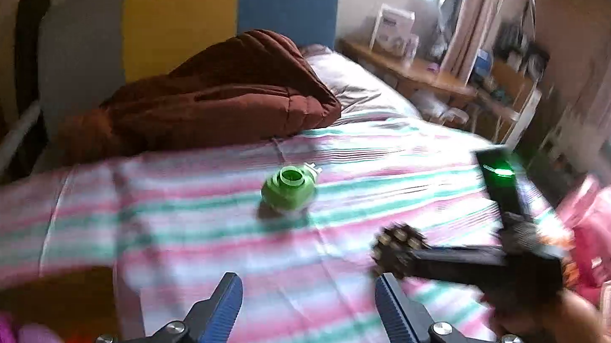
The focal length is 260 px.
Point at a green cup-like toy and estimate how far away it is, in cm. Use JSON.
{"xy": [289, 189], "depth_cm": 29.0}
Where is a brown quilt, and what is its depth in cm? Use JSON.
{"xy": [249, 87], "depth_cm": 38.3}
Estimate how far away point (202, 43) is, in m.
0.651
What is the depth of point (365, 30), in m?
1.093
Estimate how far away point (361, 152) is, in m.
0.427
